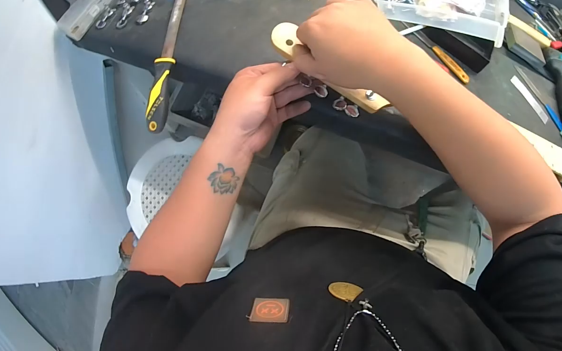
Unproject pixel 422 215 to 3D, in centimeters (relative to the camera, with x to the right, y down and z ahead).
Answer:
(29.6, 9.3, 56.2)

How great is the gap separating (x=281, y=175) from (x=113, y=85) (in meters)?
0.488

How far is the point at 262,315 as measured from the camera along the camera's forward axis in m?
0.251

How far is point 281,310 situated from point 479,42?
0.500 meters

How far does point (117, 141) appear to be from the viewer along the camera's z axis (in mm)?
737

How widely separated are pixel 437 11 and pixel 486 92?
0.562 ft

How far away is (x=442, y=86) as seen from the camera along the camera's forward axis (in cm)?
23.9

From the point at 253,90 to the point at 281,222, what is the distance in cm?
30.0

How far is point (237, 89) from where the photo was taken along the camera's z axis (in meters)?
0.329

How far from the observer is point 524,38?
0.389 meters

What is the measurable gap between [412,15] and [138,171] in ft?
2.354

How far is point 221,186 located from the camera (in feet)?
1.128

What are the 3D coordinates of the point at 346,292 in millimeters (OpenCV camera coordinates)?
(71, 137, 309)

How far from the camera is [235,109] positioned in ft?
1.055

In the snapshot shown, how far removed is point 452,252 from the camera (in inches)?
19.97

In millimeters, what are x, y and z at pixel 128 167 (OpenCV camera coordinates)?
(-482, -9, 818)

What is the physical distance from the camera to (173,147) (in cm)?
70.0
